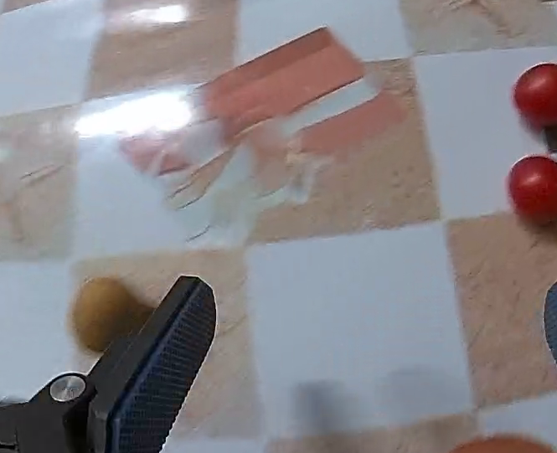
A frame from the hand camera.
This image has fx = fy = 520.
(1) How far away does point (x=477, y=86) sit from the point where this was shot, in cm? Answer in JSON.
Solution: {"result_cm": 17.6}
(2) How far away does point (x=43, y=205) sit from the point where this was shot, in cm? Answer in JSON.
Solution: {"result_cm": 19.2}
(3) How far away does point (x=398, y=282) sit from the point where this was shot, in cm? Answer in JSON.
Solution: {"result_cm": 16.3}
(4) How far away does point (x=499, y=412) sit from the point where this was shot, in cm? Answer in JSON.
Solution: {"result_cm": 14.6}
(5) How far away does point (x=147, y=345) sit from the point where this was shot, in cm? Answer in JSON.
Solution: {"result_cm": 9.7}
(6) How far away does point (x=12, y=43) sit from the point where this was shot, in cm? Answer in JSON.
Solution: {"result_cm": 21.9}
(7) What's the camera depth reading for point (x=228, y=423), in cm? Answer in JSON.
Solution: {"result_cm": 16.0}
